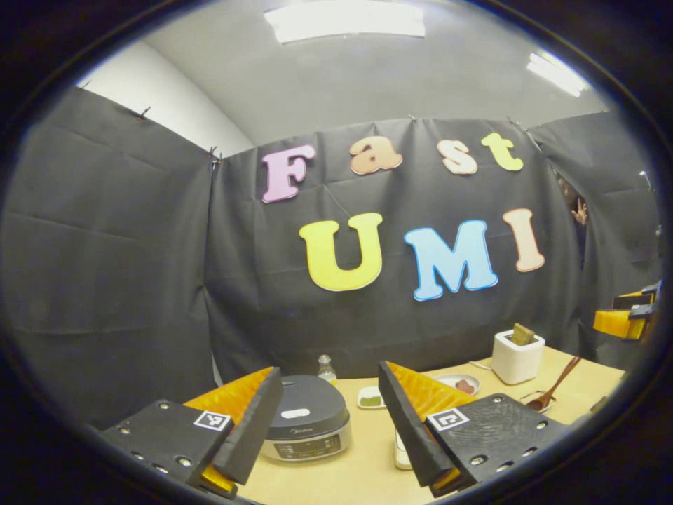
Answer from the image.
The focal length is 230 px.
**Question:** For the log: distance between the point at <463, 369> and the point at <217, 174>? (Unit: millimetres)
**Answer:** Approximately 1749 mm.

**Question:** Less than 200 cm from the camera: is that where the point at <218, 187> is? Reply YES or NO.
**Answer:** YES.

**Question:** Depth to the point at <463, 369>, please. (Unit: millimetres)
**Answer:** The depth is 664 mm.

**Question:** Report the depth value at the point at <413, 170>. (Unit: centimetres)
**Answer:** Around 92.9 cm.

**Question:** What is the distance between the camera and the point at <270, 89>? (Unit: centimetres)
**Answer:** 177.4 cm.

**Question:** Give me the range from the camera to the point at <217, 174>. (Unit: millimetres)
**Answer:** Around 1199 mm.

